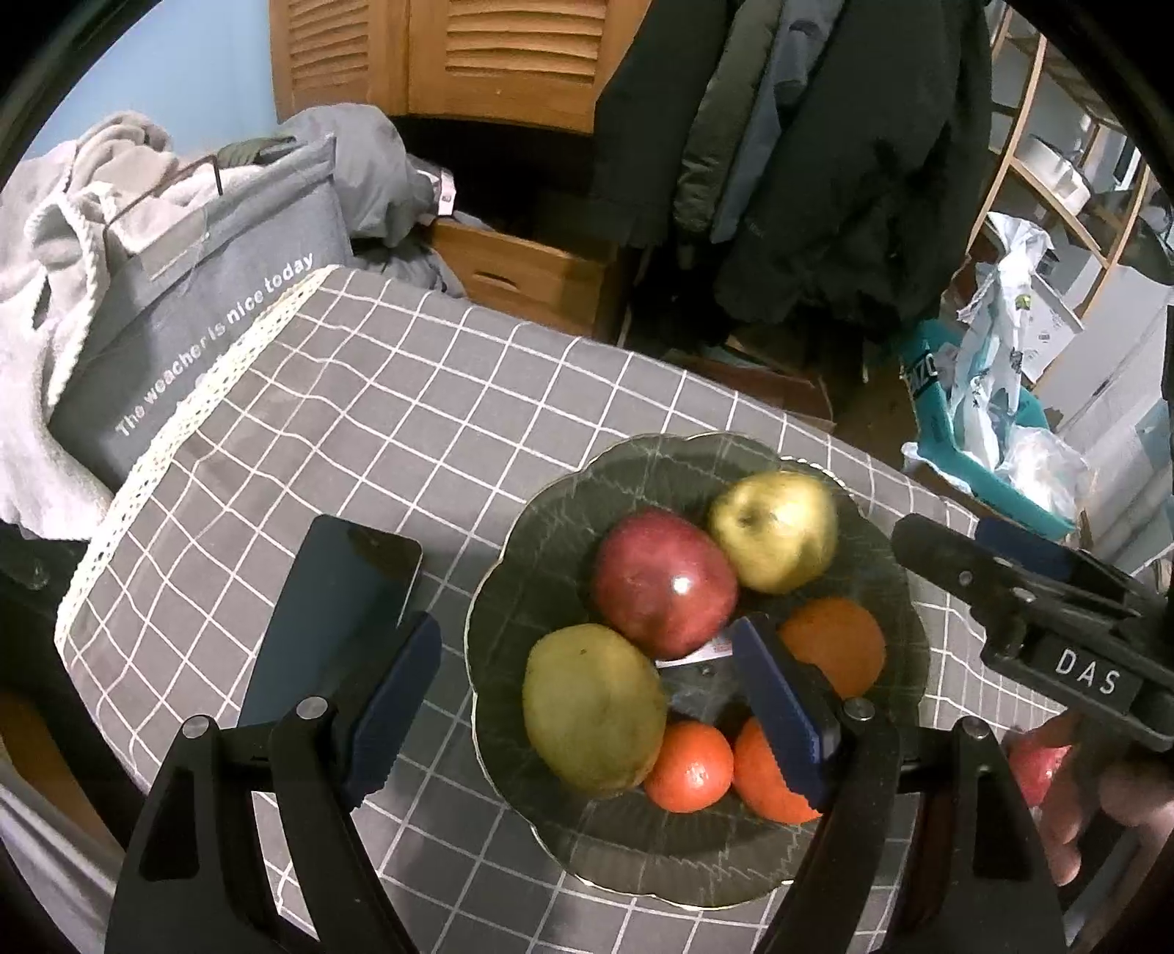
Measured across, the red apple comes to 2.6 inches.
Depth comparison of the yellow-green mango and the black phone: the farther is the black phone.
The direct distance between the yellow-green mango near (594, 709) and the red apple near (664, 583) works out to 2.4 inches.
